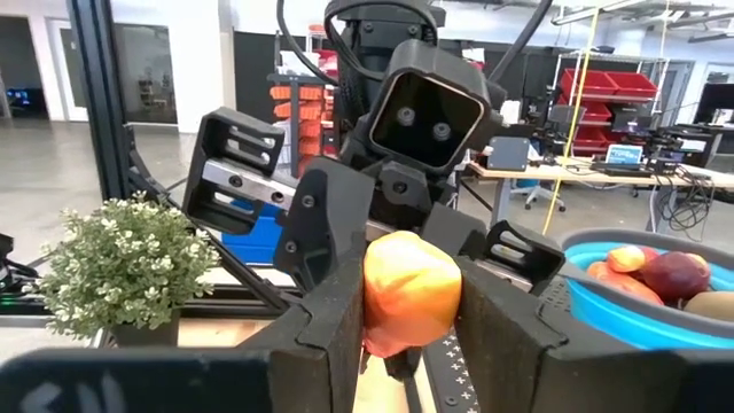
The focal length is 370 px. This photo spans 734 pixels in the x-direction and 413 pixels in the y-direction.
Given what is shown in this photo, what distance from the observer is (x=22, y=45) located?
4553 millimetres

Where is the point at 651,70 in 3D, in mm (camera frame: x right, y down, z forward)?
(3717, -1807, 4797)

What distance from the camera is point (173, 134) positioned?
4.83 metres

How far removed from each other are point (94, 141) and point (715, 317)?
0.69 metres

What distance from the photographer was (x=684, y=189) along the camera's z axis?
8.094 feet

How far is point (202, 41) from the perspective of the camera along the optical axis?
4.37 meters

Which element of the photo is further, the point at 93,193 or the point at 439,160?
the point at 93,193

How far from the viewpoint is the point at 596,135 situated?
14.956 ft

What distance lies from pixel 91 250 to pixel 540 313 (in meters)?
0.46

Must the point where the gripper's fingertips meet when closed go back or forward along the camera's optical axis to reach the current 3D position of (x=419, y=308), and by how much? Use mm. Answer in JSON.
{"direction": "back", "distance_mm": 23}

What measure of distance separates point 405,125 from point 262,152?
0.07 m

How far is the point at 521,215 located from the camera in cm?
366.0

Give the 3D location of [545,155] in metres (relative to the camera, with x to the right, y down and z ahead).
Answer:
(1.157, -0.347, 2.408)

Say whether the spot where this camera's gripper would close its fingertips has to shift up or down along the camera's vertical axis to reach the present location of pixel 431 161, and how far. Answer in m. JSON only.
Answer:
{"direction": "up", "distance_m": 0.043}

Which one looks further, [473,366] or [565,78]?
[565,78]

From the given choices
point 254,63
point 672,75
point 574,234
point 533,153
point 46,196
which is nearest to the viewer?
point 574,234

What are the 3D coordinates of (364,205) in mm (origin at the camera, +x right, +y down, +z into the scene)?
(-2, -1, 155)

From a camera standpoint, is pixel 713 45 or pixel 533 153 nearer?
pixel 533 153

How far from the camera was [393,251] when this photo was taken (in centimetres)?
9.2

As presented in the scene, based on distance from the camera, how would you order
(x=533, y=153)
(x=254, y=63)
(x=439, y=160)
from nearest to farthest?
(x=439, y=160)
(x=533, y=153)
(x=254, y=63)

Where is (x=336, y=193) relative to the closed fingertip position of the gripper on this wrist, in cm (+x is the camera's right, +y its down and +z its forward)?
(-2.4, -2.5, 4.4)

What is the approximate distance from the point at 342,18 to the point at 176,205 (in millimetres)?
384

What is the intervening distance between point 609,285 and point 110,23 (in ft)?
2.02

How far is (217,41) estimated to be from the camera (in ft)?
14.34

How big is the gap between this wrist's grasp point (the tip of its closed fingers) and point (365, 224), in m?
0.05

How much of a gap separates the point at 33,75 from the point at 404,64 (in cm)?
639.8

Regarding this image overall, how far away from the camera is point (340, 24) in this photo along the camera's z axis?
0.23 m
